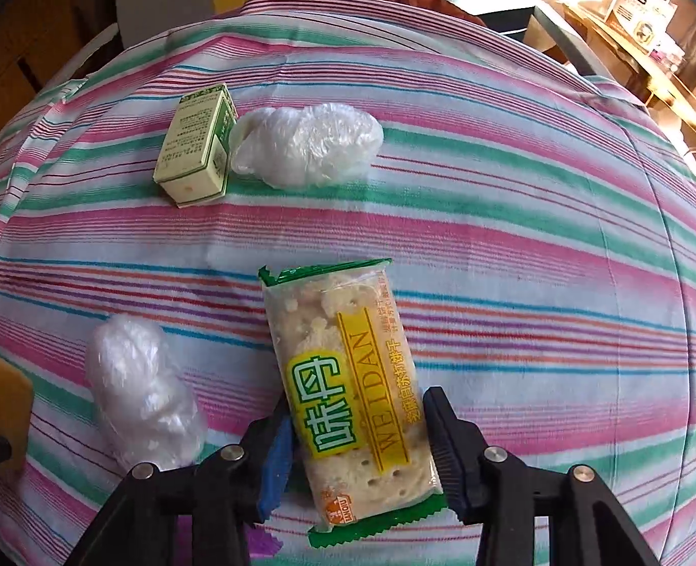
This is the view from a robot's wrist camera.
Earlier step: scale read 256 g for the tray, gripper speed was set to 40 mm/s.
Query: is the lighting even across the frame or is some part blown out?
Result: It's not even, the top right corner is much brighter and looks washed out.
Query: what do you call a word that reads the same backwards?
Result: A palindrome
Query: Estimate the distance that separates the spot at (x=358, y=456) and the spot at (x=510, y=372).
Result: About 7.7 centimeters.
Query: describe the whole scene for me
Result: A black two-finger gripper is positioned around a clear biscuit packet with green ends on a striped cloth. Two bundles of crumpled clear plastic and a small pale green and cream box are also on the cloth. Some cluttered furniture shows in the background at the top.
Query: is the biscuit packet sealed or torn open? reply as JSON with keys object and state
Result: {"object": "biscuit packet", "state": "sealed"}
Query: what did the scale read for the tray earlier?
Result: The scale read 256 g for the tray.
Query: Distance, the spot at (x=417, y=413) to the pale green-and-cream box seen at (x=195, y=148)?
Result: They're about 15.5 centimeters apart.
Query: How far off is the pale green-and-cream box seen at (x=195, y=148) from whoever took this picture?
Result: 13.2 centimeters.
